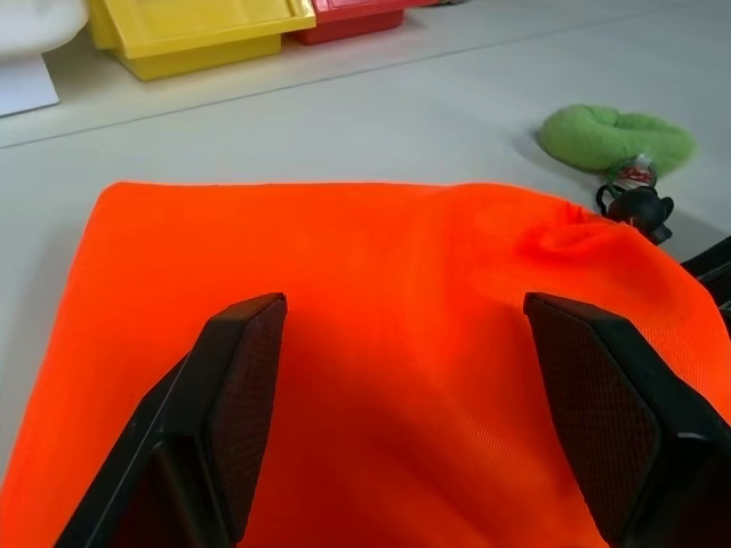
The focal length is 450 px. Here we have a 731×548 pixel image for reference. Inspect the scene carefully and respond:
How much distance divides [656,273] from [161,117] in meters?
0.241

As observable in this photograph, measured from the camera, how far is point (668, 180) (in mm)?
255

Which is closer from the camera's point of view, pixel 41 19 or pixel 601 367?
pixel 601 367

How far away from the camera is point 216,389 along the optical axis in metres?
0.065

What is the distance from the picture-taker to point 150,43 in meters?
0.240

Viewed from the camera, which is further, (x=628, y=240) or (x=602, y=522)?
(x=628, y=240)

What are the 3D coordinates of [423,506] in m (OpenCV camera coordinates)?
(0.011, 0.046, 0.089)

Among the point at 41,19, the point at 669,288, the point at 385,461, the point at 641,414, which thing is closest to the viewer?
the point at 641,414

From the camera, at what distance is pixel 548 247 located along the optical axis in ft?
0.429

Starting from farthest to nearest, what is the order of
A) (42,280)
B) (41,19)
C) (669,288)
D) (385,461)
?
(41,19), (42,280), (669,288), (385,461)

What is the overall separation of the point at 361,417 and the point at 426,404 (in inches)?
0.55

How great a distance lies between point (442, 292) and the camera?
11.7 cm

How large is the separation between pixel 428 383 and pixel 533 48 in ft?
1.242

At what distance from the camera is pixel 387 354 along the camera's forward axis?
10.3cm

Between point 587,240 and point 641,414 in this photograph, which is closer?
point 641,414

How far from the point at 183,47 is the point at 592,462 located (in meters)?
0.278

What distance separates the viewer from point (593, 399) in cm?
7.5

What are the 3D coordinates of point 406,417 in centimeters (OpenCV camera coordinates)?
(0.8, 3.0, 9.5)

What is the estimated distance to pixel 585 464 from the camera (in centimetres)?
7.5

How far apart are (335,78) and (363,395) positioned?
0.257 metres

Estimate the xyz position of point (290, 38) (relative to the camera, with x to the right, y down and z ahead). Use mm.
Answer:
(-56, -177, 332)

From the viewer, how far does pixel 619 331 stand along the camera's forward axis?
76 mm

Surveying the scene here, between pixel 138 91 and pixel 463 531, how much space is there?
27.6cm
